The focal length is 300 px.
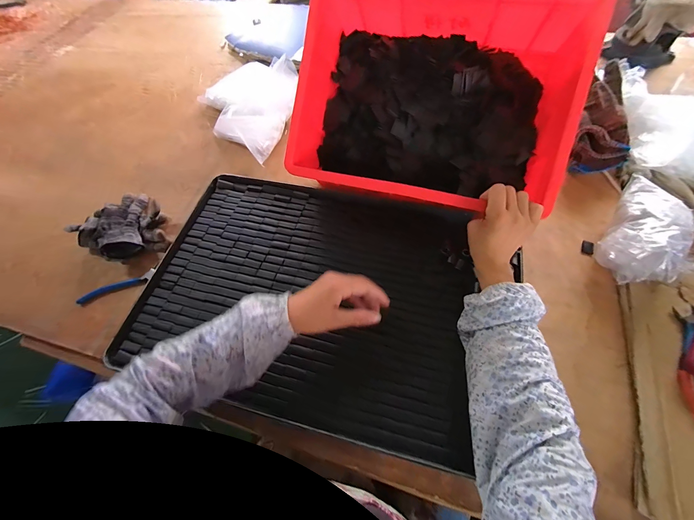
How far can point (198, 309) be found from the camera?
1.568ft

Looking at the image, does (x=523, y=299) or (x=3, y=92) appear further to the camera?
(x=3, y=92)

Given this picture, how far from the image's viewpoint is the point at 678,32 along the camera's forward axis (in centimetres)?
67.3

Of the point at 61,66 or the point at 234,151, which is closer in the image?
the point at 234,151

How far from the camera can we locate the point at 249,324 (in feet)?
1.111

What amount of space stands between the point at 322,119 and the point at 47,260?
591mm

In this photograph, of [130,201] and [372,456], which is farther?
[130,201]

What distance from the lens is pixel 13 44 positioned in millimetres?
1010

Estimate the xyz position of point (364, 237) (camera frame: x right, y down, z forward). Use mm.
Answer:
(31, -39, 527)

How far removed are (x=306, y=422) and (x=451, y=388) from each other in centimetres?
20.7

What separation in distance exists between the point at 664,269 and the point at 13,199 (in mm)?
1193

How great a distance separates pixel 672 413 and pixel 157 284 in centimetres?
76.1

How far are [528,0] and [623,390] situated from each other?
1.796 feet

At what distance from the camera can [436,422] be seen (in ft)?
1.294

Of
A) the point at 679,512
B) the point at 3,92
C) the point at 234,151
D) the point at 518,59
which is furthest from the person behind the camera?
the point at 3,92

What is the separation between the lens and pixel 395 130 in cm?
51.9

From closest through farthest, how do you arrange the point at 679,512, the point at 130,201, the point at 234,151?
the point at 679,512
the point at 130,201
the point at 234,151

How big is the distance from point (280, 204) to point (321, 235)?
114 millimetres

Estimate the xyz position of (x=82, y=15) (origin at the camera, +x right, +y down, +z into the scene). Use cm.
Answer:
(-95.8, -88.4, 107.1)

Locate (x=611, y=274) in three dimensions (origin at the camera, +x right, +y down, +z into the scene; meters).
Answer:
(0.427, 0.023, 0.479)

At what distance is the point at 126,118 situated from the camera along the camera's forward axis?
2.589 ft

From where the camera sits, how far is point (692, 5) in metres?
0.636

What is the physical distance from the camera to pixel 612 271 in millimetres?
480
